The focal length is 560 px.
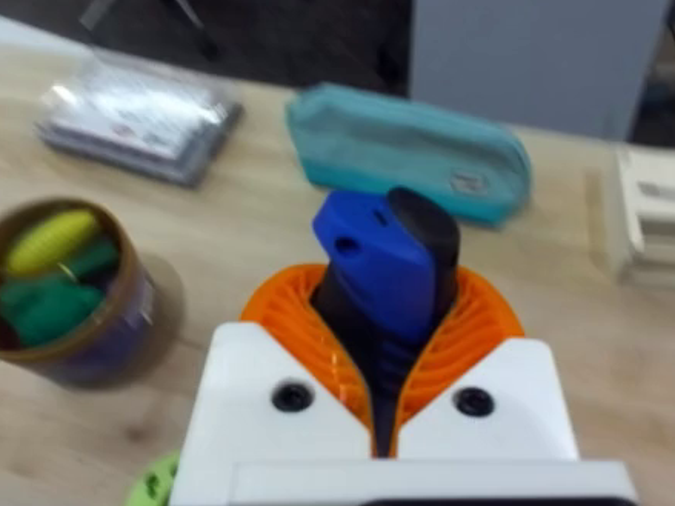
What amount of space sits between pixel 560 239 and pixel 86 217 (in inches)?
17.68

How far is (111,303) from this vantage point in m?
0.441

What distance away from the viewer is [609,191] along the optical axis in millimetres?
575

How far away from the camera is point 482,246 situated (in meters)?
0.569

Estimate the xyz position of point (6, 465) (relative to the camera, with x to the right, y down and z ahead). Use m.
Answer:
(-0.271, 0.175, 0.480)

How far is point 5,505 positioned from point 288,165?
1.342 feet

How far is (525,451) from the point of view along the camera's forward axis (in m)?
0.111

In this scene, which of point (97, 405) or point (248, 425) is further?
point (97, 405)

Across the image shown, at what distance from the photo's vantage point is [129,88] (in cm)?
69.3

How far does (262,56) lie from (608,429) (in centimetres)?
183.7

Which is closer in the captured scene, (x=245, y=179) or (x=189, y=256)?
(x=189, y=256)

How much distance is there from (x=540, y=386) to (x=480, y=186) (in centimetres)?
43.4

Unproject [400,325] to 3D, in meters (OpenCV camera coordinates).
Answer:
(0.019, 0.021, 0.166)

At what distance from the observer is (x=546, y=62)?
3.679ft

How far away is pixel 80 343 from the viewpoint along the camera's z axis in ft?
1.427

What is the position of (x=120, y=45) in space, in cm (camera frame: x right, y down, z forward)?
(-78.5, -75.6, 208.9)

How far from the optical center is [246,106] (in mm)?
706

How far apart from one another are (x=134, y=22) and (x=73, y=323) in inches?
78.82

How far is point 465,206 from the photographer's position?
555mm

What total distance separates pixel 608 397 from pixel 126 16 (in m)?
2.241

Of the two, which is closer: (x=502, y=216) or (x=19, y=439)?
(x=19, y=439)

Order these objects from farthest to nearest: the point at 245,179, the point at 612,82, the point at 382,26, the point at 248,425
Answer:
the point at 382,26
the point at 612,82
the point at 245,179
the point at 248,425

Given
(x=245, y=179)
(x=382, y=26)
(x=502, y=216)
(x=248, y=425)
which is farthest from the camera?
(x=382, y=26)
